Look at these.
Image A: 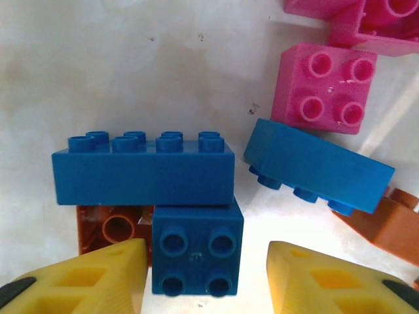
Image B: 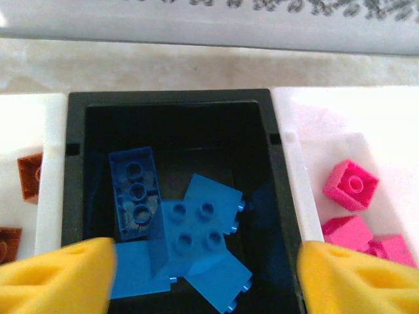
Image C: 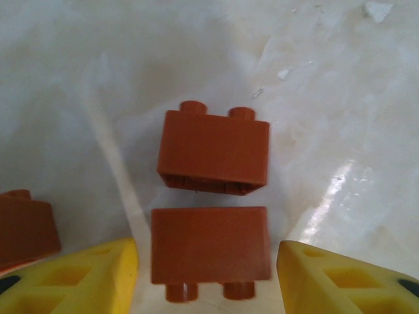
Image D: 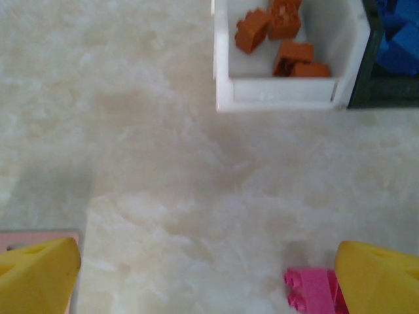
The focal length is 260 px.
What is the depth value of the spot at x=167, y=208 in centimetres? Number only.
23.3
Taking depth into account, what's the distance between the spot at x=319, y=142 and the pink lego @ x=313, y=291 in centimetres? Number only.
13.7
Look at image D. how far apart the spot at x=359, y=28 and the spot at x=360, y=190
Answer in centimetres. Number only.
14.1
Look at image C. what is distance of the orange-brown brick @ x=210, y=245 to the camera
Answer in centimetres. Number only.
7.3
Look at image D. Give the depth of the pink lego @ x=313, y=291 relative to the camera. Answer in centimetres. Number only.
18.4
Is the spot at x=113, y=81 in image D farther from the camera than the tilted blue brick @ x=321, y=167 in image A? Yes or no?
Yes
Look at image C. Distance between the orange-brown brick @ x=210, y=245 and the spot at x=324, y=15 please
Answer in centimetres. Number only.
12.3
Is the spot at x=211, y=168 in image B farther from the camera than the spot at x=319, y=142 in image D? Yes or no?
No
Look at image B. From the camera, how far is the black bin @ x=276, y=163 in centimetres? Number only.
14.8
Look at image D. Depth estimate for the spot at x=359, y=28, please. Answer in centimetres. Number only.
20.3
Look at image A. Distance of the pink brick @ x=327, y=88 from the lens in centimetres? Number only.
9.8
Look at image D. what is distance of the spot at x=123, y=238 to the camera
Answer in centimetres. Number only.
22.4
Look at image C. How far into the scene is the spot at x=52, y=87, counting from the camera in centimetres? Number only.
10.9
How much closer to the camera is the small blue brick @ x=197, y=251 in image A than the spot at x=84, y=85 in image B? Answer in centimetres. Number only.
14.3
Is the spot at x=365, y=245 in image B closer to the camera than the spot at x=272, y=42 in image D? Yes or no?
Yes
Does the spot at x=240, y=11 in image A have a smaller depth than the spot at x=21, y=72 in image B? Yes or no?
Yes
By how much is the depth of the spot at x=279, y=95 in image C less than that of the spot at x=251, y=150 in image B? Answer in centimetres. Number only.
5.8
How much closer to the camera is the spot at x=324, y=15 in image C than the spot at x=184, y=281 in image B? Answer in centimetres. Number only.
6.4
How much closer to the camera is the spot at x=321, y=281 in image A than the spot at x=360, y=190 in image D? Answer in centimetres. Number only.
16.8
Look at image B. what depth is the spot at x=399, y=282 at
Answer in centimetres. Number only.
6.4
